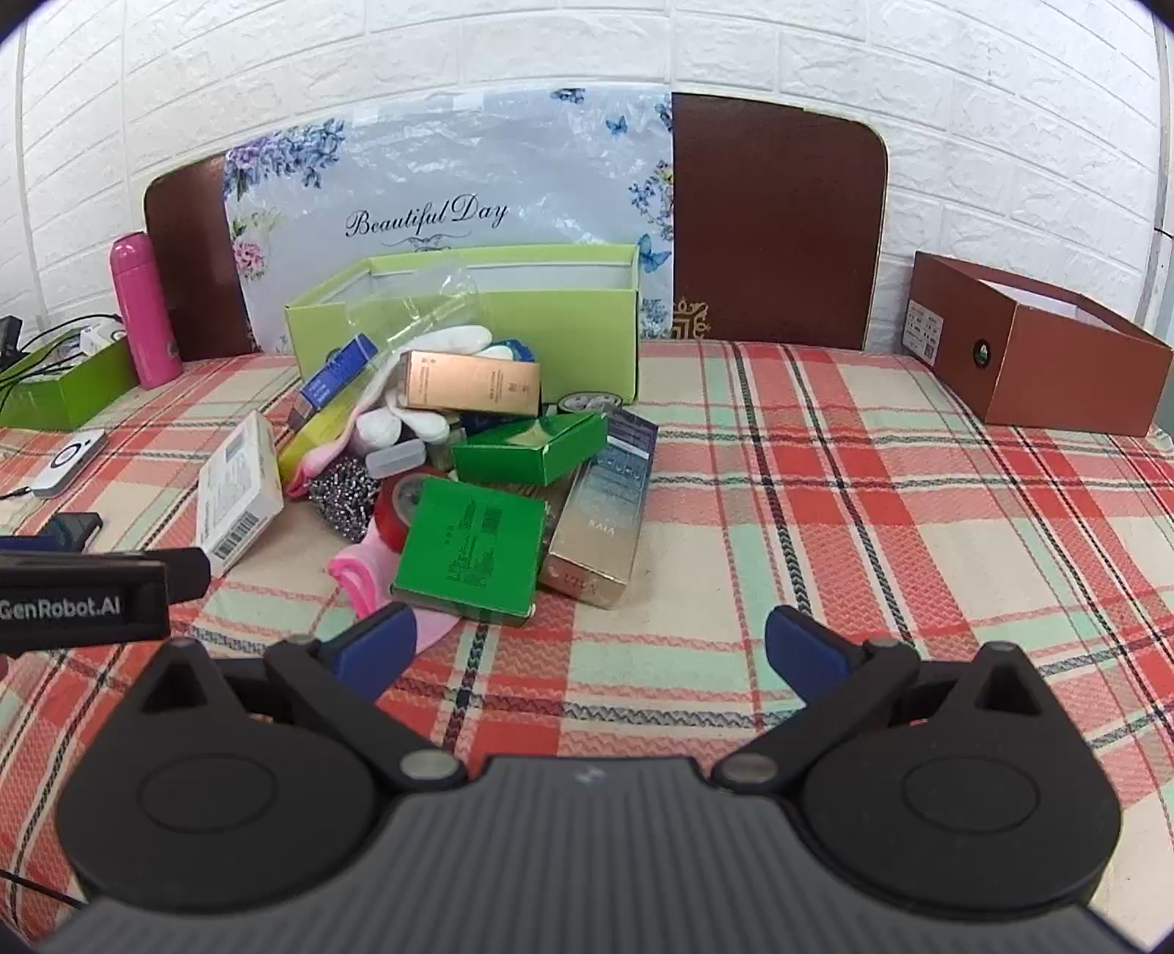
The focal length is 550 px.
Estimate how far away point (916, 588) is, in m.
0.252
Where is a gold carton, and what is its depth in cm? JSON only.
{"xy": [602, 514], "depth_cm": 26.8}
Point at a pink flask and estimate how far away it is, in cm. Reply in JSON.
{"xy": [144, 315], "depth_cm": 47.1}
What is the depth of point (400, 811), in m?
0.048
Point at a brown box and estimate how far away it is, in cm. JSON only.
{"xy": [1035, 344], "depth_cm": 32.4}
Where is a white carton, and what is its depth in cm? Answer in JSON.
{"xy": [239, 500], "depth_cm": 26.3}
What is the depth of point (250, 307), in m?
0.527
